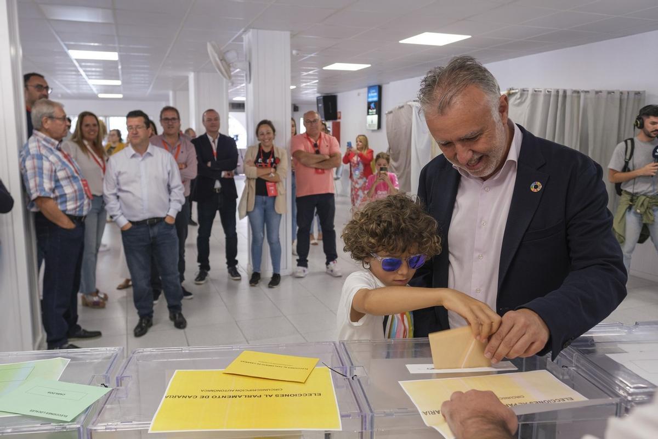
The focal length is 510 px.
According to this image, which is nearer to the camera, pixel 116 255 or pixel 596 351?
pixel 596 351

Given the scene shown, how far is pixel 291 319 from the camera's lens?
439 cm

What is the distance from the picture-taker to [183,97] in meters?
14.0

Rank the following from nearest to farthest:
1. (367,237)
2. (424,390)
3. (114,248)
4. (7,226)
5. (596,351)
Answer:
(424,390), (596,351), (367,237), (7,226), (114,248)

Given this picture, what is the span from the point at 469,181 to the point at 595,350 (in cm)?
57

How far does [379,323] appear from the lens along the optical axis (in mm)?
1591

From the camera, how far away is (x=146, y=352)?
1219 mm

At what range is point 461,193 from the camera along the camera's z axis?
155 cm

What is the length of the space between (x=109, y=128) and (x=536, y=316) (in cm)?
2123

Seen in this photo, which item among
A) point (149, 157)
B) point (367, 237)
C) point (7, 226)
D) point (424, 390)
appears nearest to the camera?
point (424, 390)

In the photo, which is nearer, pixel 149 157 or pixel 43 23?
pixel 149 157

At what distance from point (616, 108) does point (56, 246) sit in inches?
223

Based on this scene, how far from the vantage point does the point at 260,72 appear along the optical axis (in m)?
5.68

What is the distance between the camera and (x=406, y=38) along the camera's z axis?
659 cm

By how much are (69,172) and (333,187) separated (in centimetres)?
303

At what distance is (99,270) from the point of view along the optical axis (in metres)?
5.95

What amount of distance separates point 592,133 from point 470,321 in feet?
17.8

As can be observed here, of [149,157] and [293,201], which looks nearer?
[149,157]

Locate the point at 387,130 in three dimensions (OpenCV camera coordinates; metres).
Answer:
(0.85, -1.29, 7.35)

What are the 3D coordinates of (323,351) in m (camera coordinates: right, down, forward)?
(-0.01, 0.32, 1.24)

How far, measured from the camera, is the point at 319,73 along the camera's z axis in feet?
33.7

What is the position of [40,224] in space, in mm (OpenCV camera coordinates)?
(-1913, 35, 3377)

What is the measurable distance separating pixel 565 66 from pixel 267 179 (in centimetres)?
459
